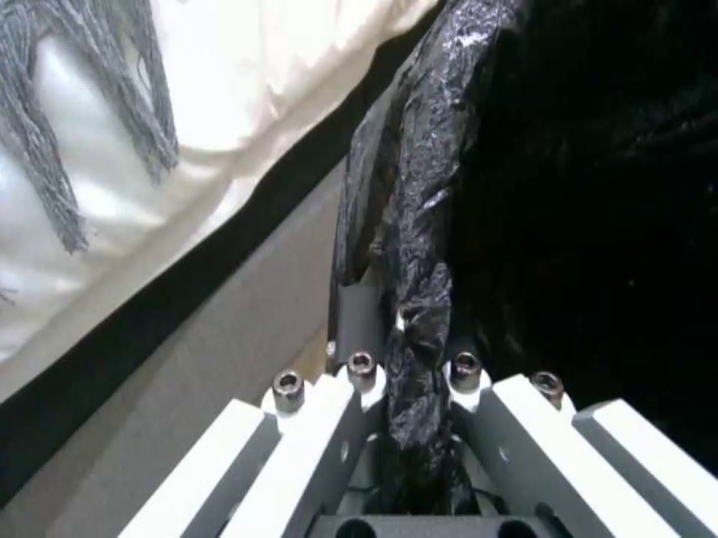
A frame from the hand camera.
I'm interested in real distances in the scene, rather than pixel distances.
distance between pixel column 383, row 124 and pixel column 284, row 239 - 379 mm.
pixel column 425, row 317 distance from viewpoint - 94 mm.
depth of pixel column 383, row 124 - 133 mm.
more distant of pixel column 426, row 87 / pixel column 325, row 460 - Pixel column 426, row 87.
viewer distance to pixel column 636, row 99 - 160 mm.
